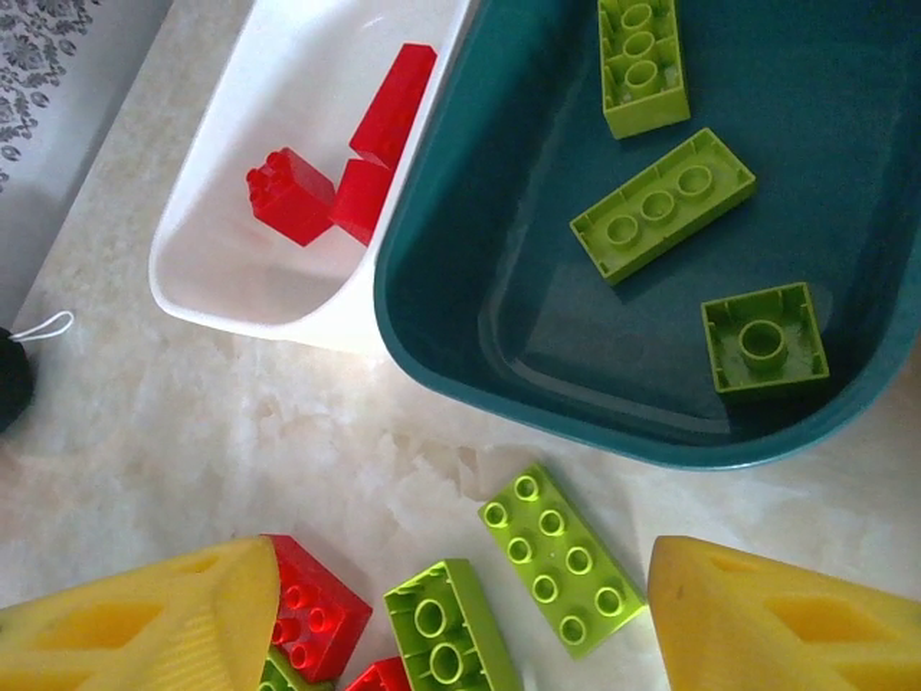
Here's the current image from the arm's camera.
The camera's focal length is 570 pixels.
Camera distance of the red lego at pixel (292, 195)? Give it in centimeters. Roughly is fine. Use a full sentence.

In this image, the depth of the red lego at pixel (292, 195) is roughly 30 centimeters.

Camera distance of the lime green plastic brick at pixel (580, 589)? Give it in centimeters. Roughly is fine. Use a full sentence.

In this image, the depth of the lime green plastic brick at pixel (580, 589) is roughly 20 centimeters.

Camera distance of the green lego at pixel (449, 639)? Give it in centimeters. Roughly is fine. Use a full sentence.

In this image, the depth of the green lego at pixel (449, 639) is roughly 20 centimeters.

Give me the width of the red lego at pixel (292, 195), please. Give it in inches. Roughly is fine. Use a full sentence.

The width across the red lego at pixel (292, 195) works out to 2 inches.

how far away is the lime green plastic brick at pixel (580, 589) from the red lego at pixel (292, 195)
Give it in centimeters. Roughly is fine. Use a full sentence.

The straight-line distance between the red lego at pixel (292, 195) and the lime green plastic brick at pixel (580, 589) is 24 centimeters.

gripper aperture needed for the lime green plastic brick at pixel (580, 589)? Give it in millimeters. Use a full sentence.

The lime green plastic brick at pixel (580, 589) has a width of 32 millimeters.

